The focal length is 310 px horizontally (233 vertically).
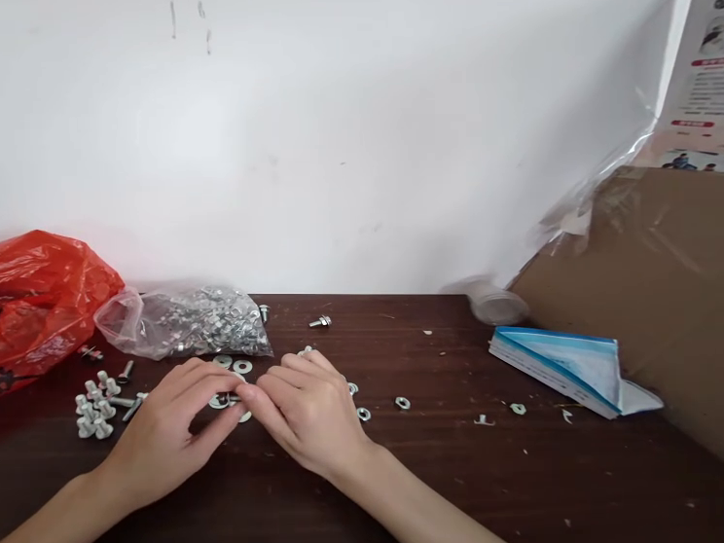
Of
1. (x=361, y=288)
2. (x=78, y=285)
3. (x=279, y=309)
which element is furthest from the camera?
(x=361, y=288)

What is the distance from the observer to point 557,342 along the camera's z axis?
0.448 m

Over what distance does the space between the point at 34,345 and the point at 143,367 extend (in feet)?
0.371

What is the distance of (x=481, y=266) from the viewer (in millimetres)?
586

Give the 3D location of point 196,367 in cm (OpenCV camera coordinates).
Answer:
(-13.0, 10.4, 23.2)

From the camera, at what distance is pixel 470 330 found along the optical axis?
52.7 cm

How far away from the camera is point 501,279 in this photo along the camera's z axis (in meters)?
0.627

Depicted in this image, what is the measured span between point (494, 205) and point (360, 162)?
0.689 feet

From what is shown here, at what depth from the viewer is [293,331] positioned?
41.8 cm

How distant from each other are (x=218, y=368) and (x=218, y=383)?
20mm

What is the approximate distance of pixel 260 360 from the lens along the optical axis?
1.193ft

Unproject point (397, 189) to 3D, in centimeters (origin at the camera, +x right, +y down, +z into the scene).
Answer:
(4.0, -13.4, 41.5)

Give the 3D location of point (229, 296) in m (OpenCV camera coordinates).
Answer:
(-0.168, 0.046, 0.381)

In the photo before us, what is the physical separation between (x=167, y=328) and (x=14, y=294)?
0.243m

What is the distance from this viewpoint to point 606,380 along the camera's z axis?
441 millimetres

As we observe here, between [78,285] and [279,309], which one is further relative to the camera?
[279,309]

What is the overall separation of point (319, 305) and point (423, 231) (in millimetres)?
204

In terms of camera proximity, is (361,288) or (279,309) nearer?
(279,309)

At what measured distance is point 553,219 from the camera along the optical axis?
0.544 m

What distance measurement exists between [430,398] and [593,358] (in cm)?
17.8

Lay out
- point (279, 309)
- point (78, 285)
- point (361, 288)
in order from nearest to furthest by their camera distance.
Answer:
point (78, 285)
point (279, 309)
point (361, 288)

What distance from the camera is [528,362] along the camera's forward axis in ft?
1.509
